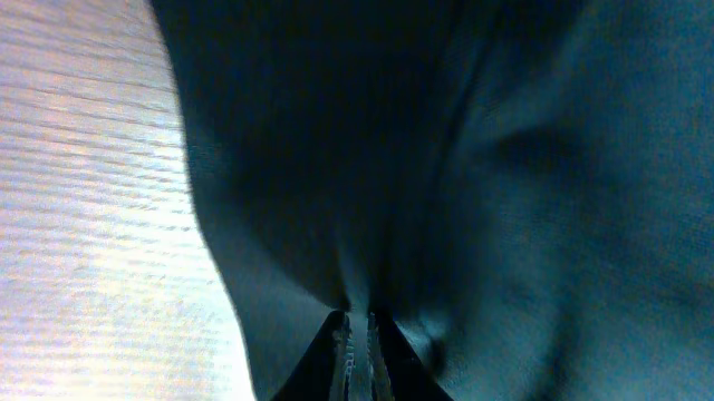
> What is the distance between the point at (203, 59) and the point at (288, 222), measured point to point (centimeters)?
4.8 cm
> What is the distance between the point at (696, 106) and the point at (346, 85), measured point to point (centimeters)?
9.6 cm
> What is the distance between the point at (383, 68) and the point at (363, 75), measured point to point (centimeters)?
0.5 cm
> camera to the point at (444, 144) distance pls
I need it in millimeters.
102 mm
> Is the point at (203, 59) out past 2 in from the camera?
Yes
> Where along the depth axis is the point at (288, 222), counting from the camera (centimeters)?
10.6 cm
